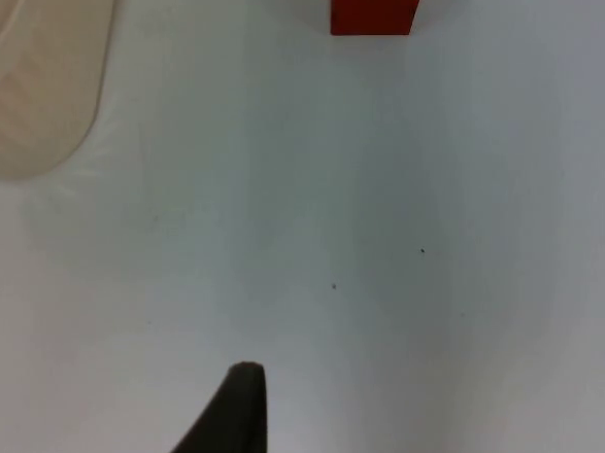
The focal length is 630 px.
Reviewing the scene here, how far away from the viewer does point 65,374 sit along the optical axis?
36.4 cm

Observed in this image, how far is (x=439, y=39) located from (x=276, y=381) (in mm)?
235

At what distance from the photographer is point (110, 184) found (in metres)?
0.388

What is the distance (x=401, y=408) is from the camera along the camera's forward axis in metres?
0.355

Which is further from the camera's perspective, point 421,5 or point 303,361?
point 421,5

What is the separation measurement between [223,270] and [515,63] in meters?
0.222

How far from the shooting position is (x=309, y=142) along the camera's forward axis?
0.390 metres

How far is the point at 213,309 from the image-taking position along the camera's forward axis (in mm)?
370

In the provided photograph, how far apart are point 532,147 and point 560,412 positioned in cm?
15.5

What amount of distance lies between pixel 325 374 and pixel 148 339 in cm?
10.5

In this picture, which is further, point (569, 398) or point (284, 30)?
point (284, 30)

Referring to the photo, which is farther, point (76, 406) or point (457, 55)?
point (457, 55)

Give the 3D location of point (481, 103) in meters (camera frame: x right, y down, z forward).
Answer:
(0.111, -0.076, 0.393)

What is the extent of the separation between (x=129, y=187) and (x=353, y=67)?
15.9 centimetres

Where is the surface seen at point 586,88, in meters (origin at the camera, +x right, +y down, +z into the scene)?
(0.174, -0.085, 0.393)

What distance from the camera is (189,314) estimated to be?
369 mm

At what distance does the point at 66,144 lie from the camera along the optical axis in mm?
374

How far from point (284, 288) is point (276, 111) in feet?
0.368

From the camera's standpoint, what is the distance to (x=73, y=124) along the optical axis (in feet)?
1.208

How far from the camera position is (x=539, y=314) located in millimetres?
365

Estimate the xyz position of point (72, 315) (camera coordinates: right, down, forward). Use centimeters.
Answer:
(-13.6, 5.3, 37.1)
